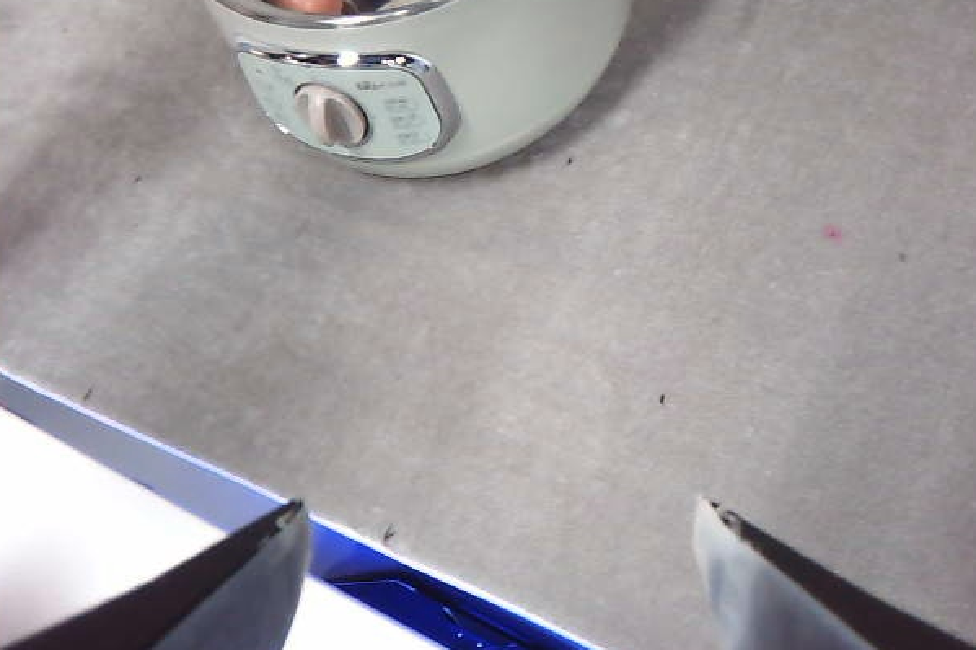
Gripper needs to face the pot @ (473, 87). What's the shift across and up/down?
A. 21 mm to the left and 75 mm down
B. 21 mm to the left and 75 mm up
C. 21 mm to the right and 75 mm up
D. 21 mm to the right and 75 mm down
B. 21 mm to the left and 75 mm up
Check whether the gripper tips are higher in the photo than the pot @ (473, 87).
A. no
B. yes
A. no
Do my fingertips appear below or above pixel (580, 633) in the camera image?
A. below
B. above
B. above
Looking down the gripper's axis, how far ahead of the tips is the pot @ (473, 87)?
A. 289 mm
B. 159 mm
A. 289 mm
